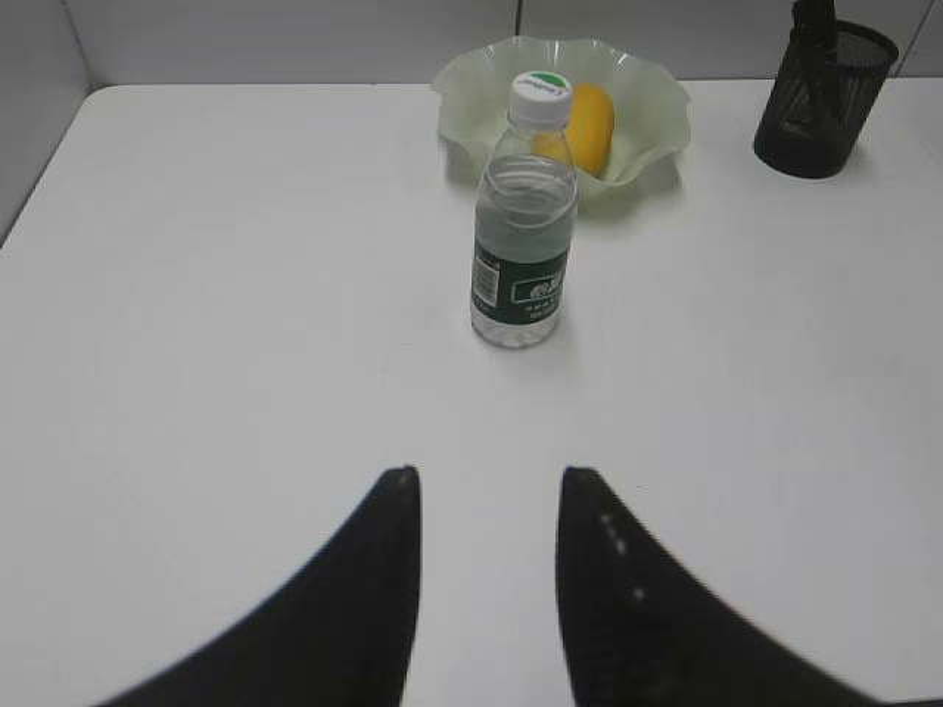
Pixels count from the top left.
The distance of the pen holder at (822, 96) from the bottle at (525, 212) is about 31.7 cm.
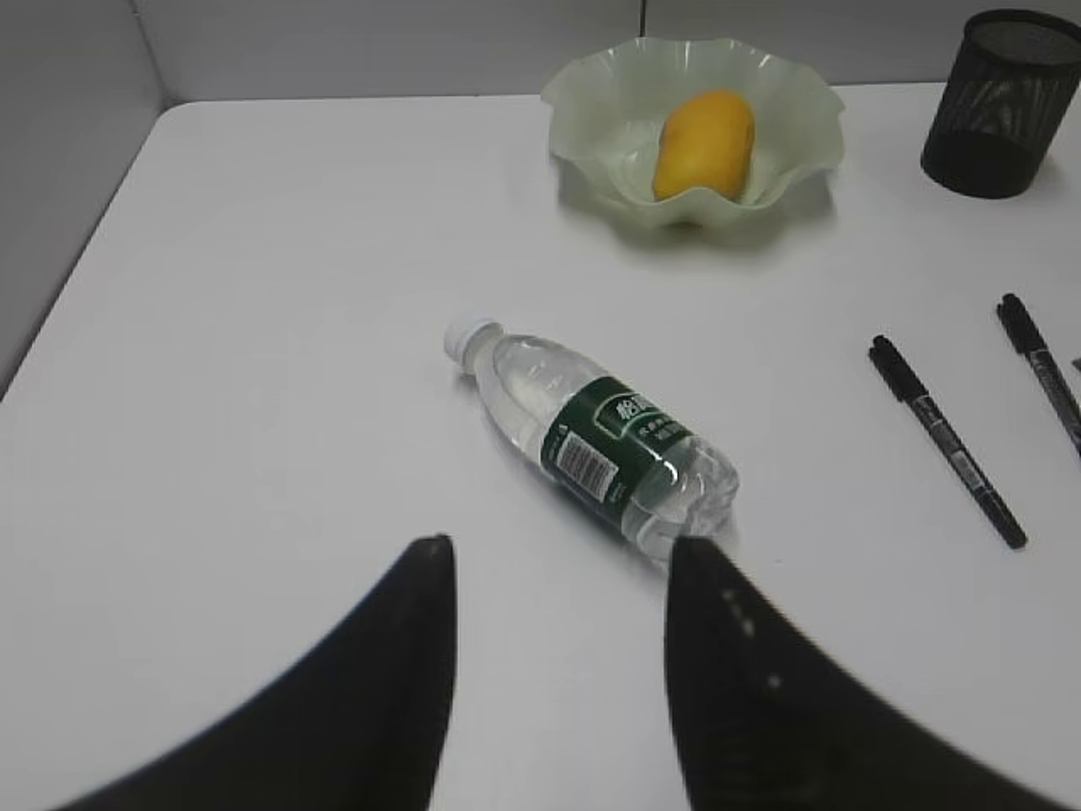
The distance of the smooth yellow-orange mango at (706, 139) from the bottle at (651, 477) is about 28.7 cm.
